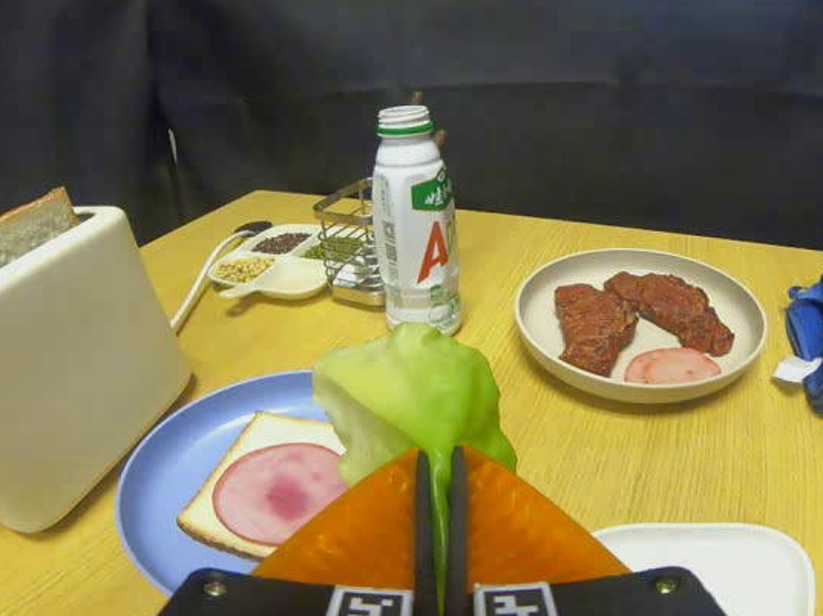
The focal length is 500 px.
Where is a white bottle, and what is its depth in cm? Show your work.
Location: (416, 224)
Edges: (375, 223), (456, 217)
Span in the image = √((456 - 375)² + (223 - 217)²) = 81 px
Real span ≈ 5.9 cm
Depth = focal length · real span / span in the image = 500 · 5.9 / 81 = 36.4 cm
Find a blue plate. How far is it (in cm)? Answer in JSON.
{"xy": [163, 477], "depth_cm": 22.7}
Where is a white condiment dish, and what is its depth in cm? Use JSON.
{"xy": [270, 267], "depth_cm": 49.8}
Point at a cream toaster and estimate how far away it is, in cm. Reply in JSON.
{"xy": [31, 377], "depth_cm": 19.5}
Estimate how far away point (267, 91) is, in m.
0.734
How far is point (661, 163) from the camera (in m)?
0.579
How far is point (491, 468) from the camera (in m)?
0.118
